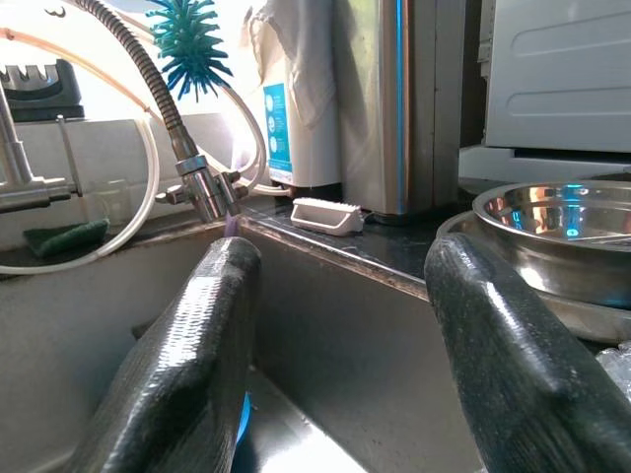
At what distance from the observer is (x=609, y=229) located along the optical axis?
255 mm

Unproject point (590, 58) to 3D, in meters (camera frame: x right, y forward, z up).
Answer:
(0.319, 0.476, 0.205)

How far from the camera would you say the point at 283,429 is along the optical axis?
42.6 centimetres

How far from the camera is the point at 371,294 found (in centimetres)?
31.0

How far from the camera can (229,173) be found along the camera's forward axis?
0.337 metres

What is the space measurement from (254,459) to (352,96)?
0.375m

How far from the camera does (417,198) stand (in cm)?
39.3

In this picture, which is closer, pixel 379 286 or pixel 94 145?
pixel 379 286

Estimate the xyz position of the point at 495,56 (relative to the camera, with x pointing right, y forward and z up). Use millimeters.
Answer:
(242, 557, 243)

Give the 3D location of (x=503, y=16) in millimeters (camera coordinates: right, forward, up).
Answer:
(244, 538, 289)

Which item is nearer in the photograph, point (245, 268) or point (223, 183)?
point (245, 268)

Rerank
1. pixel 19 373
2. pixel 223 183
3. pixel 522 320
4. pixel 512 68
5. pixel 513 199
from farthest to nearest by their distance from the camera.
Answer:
1. pixel 512 68
2. pixel 19 373
3. pixel 223 183
4. pixel 513 199
5. pixel 522 320

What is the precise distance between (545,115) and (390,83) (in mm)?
283

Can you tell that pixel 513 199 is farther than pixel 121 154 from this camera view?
No

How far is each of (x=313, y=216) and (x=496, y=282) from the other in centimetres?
33.5

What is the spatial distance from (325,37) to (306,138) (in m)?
0.102

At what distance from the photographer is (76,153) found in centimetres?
41.4

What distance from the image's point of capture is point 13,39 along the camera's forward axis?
13.44 inches

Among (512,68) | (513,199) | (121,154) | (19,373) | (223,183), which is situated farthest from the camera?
(512,68)

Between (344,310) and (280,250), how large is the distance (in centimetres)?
9.9

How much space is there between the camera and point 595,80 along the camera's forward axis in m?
0.478

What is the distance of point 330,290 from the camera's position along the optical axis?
0.350 meters

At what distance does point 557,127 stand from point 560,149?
2.8 centimetres
